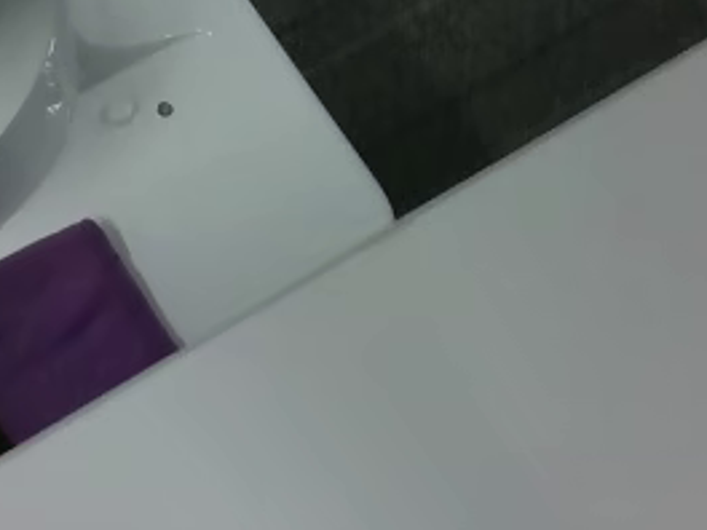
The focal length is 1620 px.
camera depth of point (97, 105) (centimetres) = 78.3
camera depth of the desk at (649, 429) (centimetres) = 23.2
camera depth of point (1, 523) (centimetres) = 21.7
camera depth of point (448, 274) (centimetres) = 23.6
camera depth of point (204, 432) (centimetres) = 22.4
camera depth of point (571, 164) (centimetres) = 24.4
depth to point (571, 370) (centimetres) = 23.4
